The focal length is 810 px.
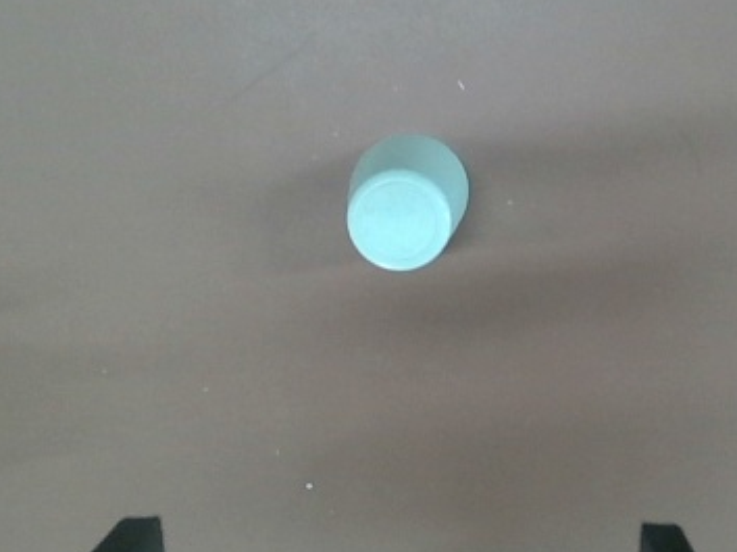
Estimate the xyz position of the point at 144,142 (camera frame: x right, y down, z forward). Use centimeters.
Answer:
(-14.0, -8.5, 52.5)

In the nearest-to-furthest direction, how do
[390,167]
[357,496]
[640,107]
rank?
[390,167], [640,107], [357,496]

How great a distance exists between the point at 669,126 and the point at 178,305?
0.341 meters

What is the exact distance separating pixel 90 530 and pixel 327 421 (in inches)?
7.80

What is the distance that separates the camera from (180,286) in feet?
1.810

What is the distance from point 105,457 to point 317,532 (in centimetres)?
15.9

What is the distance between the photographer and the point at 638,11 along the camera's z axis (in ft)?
1.527

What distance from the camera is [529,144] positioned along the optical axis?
0.497 m

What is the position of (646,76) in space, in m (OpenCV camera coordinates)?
(0.171, -0.123, 0.476)

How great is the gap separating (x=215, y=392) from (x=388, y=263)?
0.635 feet

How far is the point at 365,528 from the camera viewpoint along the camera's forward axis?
1.941ft

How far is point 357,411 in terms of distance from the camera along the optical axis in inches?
22.24

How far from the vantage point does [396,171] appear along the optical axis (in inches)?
16.87

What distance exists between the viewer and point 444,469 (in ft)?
1.873

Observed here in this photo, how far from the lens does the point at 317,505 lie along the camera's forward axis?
1.937ft

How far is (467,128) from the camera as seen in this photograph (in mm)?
499

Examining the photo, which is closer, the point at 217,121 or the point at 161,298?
the point at 217,121

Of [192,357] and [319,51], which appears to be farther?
[192,357]

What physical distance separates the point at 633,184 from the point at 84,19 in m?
0.355

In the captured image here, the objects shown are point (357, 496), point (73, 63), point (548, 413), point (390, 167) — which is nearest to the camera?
point (390, 167)

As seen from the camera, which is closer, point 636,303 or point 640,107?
point 640,107

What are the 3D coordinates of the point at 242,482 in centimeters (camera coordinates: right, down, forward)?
(-8.8, 14.6, 59.1)

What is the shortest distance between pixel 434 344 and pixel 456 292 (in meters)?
0.040
